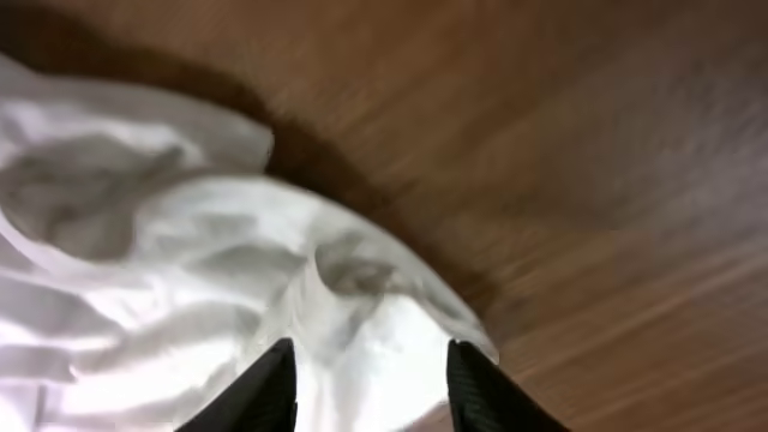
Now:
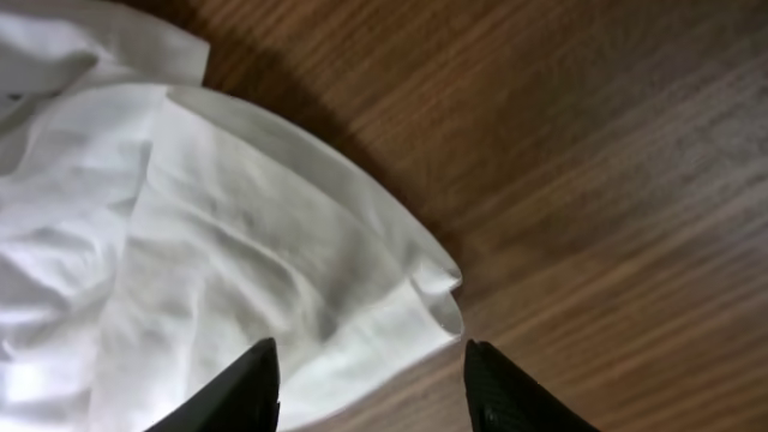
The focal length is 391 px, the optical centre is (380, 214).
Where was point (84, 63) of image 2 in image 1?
[172, 155]
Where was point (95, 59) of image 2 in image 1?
[181, 151]
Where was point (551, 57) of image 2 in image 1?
[565, 159]
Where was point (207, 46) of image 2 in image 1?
[270, 133]
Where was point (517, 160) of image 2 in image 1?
[532, 238]
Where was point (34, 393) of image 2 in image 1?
[89, 408]
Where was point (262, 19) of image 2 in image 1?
[321, 115]
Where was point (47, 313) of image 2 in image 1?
[108, 342]
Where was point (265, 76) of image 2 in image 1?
[321, 160]
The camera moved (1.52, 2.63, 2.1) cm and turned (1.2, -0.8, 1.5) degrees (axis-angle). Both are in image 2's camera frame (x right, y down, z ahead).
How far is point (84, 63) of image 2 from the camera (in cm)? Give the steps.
In image 1: (172, 155)
Lens distortion: small
Corrected for the turn = (172, 155) rotated by (-1.2, 0.8, -1.5) degrees = (178, 169)
Disparity in y = 169 - 63 = 106 px
Pixels from centre = 169 - 214 = -45 px
Depth = (focal length * move down - pixels from centre * move ahead) / disparity = (391 * 2.63 - (-45) * 2.1) / 106 = (1028.33 - (-94.5)) / 106 = 1122.83 / 106 = 10.6 cm
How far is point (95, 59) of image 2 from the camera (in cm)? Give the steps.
In image 1: (181, 151)
Lens distortion: small
Corrected for the turn = (181, 151) rotated by (-1.2, 0.8, -1.5) degrees = (187, 165)
Disparity in y = 165 - 59 = 106 px
Pixels from centre = 165 - 214 = -49 px
Depth = (focal length * move down - pixels from centre * move ahead) / disparity = (391 * 2.63 - (-49) * 2.1) / 106 = (1028.33 - (-102.9)) / 106 = 1131.23 / 106 = 10.7 cm
